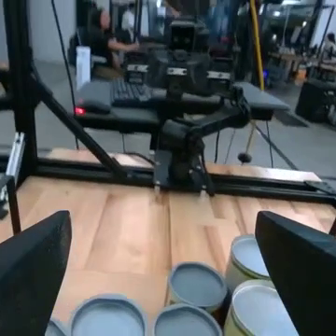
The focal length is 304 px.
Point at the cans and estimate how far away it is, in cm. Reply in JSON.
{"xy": [198, 285], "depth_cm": 32.8}
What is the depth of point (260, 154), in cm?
301.3
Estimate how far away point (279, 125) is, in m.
4.02
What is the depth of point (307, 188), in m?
0.74
